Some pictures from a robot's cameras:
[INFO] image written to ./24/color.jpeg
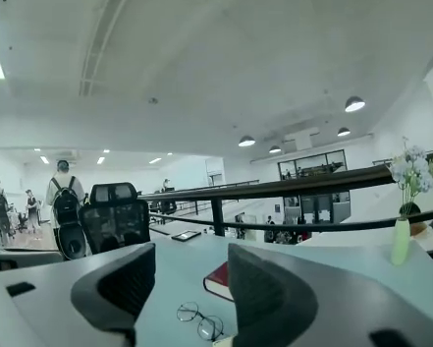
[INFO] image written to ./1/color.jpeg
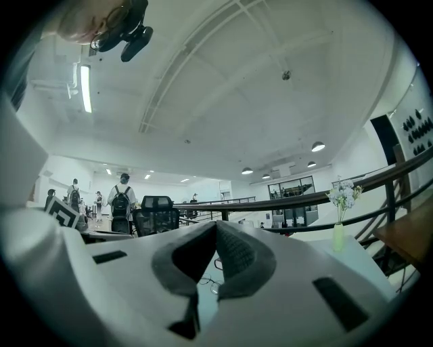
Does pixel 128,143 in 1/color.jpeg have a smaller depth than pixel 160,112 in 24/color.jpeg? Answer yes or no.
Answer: Yes.
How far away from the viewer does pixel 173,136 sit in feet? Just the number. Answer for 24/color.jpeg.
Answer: 13.2
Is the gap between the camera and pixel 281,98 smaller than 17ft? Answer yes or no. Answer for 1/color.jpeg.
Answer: Yes.
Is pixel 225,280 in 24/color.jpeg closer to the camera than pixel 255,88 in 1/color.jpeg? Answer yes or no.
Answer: Yes.
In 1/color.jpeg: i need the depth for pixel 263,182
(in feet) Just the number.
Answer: 20.7
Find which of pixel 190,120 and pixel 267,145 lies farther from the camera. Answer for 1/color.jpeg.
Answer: pixel 267,145
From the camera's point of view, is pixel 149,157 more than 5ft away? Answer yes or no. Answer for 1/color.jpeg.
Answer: Yes.
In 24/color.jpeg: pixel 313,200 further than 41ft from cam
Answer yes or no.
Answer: No.
